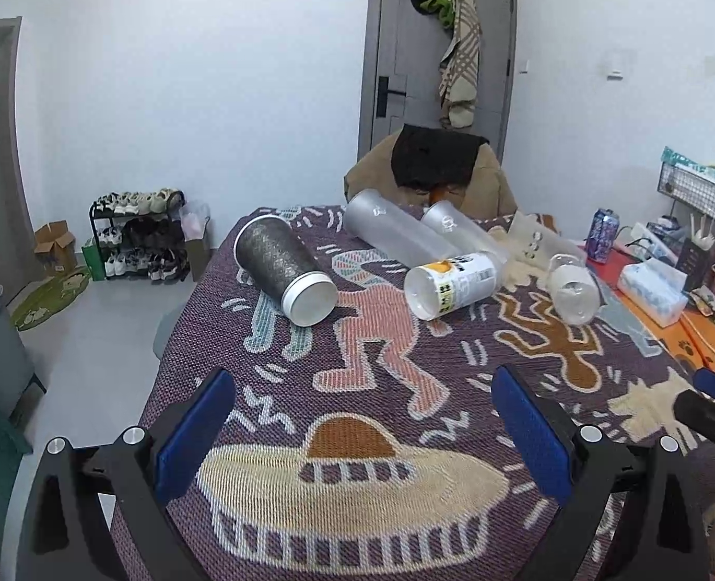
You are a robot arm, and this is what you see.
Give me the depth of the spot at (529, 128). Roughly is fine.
Approx. 141 cm.

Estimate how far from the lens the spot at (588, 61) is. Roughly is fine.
Approx. 84 cm.

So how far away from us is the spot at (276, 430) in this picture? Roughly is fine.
Approx. 24 cm.

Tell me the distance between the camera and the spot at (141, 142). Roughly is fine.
Approx. 142 cm.

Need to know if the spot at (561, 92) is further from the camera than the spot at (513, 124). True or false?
False.

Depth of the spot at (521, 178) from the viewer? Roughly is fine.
Approx. 157 cm.

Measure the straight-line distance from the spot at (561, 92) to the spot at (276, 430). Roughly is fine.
Approx. 170 cm.

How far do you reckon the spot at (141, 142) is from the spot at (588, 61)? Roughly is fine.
Approx. 235 cm.

